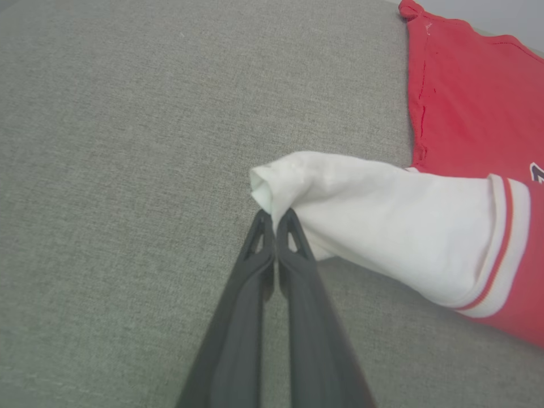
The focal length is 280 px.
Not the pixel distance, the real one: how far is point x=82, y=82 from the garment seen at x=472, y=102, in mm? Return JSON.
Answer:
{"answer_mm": 313}
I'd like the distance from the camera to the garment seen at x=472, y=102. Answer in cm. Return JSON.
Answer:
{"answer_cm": 22.7}
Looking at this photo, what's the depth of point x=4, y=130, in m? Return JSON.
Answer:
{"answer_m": 0.176}
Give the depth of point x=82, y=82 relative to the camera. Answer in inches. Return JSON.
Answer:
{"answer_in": 7.9}
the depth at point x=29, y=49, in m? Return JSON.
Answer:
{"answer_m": 0.217}
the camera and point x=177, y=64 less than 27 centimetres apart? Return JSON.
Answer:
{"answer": true}
